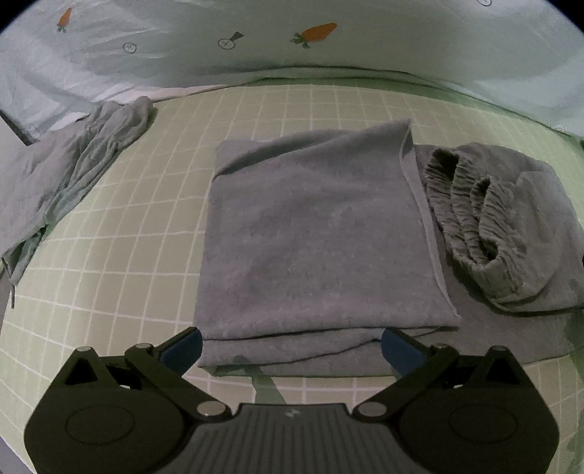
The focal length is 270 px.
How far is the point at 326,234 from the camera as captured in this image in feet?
0.747

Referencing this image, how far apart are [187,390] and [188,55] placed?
476 millimetres

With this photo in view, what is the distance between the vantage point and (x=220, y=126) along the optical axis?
1.104 feet

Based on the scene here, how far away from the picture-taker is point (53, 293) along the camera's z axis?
9.89 inches

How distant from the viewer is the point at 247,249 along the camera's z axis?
0.732ft

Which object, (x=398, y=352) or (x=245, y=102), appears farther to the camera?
(x=245, y=102)

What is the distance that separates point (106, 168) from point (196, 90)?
0.207 m

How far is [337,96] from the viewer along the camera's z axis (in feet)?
1.148

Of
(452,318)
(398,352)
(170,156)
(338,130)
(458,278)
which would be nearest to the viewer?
(398,352)

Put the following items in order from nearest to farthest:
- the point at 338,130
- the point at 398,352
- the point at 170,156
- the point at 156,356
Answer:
1. the point at 156,356
2. the point at 398,352
3. the point at 338,130
4. the point at 170,156

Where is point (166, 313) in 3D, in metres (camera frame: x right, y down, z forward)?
(-0.107, 0.037, 0.226)

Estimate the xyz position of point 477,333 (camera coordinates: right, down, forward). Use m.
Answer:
(0.161, 0.052, 0.189)

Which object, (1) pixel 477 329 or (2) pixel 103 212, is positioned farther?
(2) pixel 103 212

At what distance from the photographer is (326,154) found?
0.243 metres

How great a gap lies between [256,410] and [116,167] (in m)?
0.406

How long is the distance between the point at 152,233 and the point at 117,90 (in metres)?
0.372

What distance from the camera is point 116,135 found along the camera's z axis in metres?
0.331

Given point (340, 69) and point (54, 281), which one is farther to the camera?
point (340, 69)

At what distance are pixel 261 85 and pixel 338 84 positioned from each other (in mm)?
125

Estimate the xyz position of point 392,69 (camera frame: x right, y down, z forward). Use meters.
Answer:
(0.170, -0.328, 0.333)

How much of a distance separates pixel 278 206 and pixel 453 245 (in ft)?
0.518

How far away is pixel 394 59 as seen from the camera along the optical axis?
313 mm

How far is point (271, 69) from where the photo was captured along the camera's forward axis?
360 millimetres
